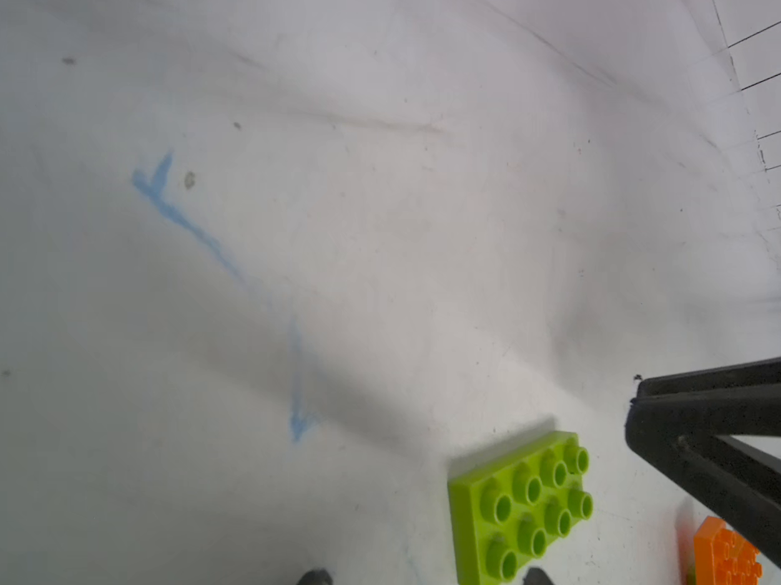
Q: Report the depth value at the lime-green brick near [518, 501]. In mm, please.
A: 135 mm.
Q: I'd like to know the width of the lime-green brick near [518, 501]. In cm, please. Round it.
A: 4 cm.
